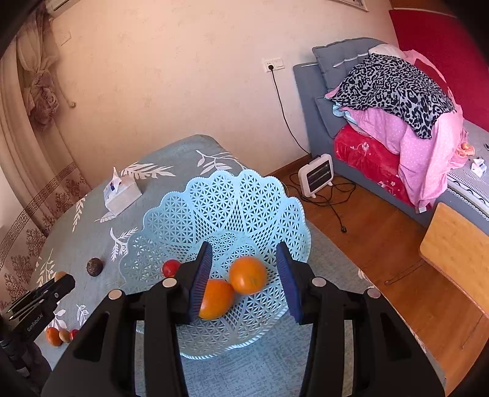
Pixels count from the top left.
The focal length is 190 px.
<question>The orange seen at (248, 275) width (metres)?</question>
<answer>Probably around 0.036 m.</answer>
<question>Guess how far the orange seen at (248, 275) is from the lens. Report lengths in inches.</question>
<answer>Close to 6.0 in.</answer>
